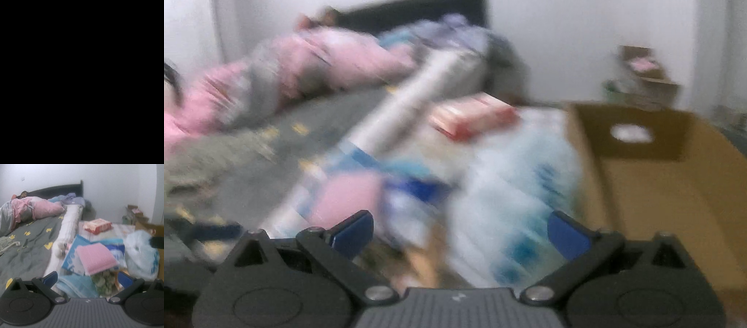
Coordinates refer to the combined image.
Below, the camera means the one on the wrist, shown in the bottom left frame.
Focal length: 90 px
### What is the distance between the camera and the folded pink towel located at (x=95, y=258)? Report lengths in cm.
23.4 cm.

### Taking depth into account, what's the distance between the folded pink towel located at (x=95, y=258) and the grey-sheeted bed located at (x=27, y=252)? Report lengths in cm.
30.6 cm.

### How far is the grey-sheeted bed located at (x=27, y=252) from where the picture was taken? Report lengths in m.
0.367 m.

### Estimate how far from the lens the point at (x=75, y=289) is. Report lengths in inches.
8.6 in.

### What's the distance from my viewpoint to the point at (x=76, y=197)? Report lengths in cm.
164.0 cm.

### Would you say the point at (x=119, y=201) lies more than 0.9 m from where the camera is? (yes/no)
Yes.

